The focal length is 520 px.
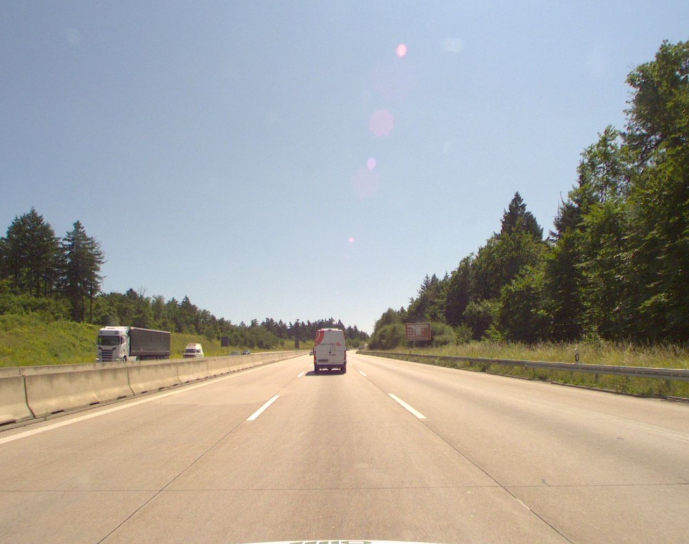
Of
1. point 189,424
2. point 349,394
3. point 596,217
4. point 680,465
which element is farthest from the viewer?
point 596,217

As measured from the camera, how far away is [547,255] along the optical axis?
6363 cm

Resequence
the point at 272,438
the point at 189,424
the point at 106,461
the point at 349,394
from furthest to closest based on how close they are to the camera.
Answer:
the point at 349,394 → the point at 189,424 → the point at 272,438 → the point at 106,461

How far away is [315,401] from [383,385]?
232 inches

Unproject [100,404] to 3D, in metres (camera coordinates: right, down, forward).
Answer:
(-6.92, 3.70, 14.08)

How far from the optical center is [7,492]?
5.06 m

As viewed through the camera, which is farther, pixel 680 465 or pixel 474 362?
pixel 474 362

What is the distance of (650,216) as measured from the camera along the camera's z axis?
34.3m

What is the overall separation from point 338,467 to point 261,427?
3.56m

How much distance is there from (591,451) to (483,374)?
20.2 m

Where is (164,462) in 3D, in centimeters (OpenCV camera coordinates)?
(-239, 248, 654)

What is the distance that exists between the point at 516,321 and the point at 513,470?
52.1 m

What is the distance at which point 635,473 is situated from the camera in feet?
19.2

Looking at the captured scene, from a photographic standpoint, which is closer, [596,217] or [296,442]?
[296,442]

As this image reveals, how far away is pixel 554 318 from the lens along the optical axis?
176 feet

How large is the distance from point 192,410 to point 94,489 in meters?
7.34

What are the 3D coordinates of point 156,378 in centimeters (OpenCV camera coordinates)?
(-756, 421, 2014)

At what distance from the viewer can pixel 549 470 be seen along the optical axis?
19.7ft

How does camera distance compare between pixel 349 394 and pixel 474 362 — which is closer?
pixel 349 394

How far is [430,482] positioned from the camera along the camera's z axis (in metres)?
5.47

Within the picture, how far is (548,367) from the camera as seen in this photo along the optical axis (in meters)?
23.6

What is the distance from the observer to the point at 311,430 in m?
9.01

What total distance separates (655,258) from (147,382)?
3112cm
